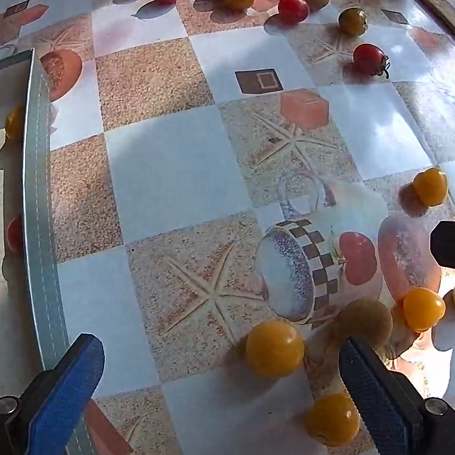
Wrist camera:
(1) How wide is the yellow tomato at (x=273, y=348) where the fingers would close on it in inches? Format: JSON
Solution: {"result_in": 1.0}
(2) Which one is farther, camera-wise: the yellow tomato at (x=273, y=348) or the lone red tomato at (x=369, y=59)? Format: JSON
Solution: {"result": "lone red tomato"}
